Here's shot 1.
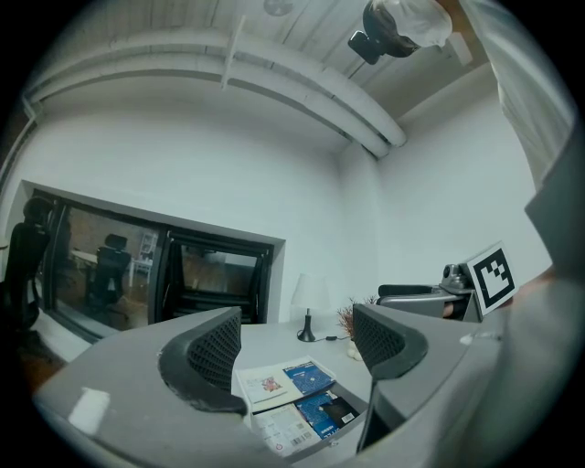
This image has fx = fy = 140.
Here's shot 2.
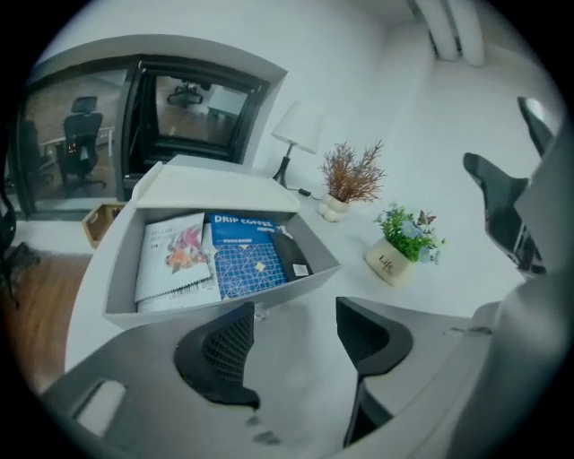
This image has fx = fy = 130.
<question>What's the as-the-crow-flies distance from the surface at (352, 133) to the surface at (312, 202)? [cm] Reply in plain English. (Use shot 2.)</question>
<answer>As the crow flies, the surface at (352, 133) to the surface at (312, 202) is 72.9 centimeters.</answer>
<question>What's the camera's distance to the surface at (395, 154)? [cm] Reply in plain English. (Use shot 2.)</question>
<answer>From where the picture was taken, the surface at (395, 154) is about 71.6 centimeters away.</answer>
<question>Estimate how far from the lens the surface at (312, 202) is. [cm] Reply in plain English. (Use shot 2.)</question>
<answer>From where the picture was taken, the surface at (312, 202) is about 58.0 centimeters away.</answer>
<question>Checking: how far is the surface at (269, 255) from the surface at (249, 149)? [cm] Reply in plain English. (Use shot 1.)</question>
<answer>Going straight from the surface at (269, 255) to the surface at (249, 149) covers 93.5 centimeters.</answer>
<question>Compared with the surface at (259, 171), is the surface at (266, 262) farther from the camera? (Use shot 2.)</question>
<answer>No</answer>
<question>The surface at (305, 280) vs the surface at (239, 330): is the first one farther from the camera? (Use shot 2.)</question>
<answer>Yes</answer>
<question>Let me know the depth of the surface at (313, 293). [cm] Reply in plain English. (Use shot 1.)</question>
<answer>Looking through the camera, the surface at (313, 293) is about 64.9 centimeters away.</answer>
